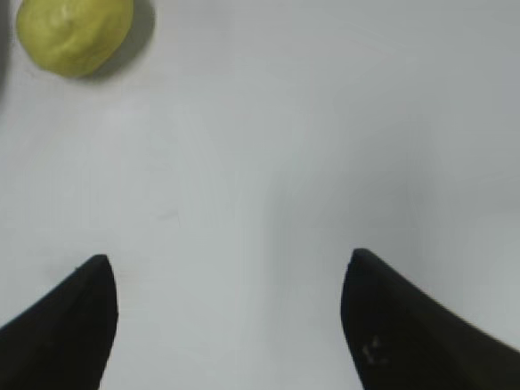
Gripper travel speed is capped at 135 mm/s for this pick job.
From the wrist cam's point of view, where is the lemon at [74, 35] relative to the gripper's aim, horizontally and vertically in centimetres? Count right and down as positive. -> (-9, -5)
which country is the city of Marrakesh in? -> Morocco
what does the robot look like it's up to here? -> It looks like it's moving in with an open gripper to pick up the roundish yellow-green item.
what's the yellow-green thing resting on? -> It's resting on a plain pale grey-white surface.
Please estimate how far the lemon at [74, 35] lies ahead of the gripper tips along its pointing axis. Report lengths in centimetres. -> 19
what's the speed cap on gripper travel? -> 135 mm/s
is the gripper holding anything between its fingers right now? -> no, it's empty
